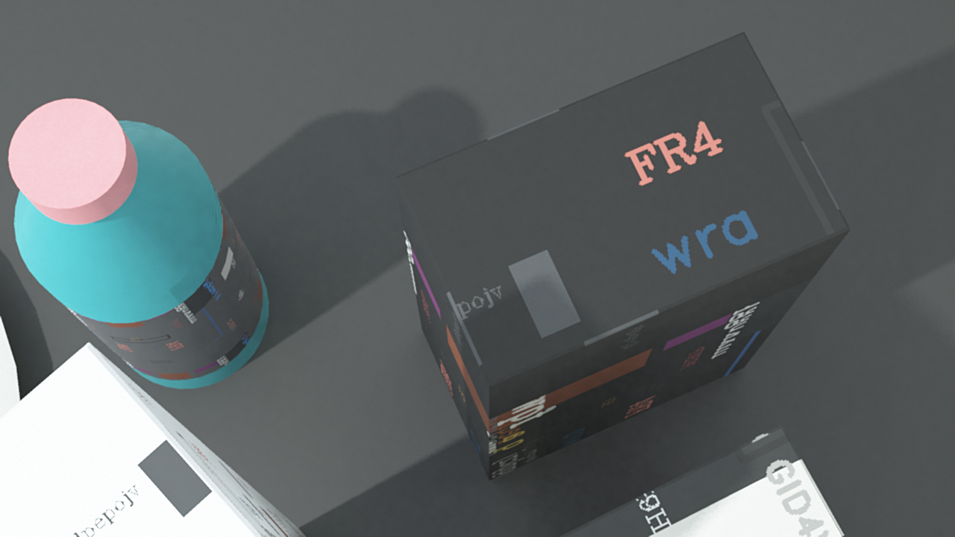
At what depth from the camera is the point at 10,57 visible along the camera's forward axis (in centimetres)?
56.2

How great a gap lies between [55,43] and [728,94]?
0.961 feet

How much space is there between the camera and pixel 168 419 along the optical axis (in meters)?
0.280

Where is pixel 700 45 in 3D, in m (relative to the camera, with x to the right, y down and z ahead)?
(0.084, -0.084, 0.561)

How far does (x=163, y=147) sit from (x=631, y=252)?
0.139 m

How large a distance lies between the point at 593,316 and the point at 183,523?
15.2 cm

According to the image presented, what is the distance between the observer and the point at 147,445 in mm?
239

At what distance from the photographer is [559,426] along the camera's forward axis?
1.538ft

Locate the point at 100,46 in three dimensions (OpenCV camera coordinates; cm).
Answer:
(-14.3, -8.4, 56.3)

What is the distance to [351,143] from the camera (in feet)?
1.807

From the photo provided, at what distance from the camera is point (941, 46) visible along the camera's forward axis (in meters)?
0.560

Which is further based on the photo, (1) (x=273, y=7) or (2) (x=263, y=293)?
(1) (x=273, y=7)

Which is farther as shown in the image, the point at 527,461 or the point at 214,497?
the point at 527,461

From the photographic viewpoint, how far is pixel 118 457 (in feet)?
0.781

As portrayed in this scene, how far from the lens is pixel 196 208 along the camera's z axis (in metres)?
0.419

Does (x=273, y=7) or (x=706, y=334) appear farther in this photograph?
(x=273, y=7)

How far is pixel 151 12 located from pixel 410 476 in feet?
0.671
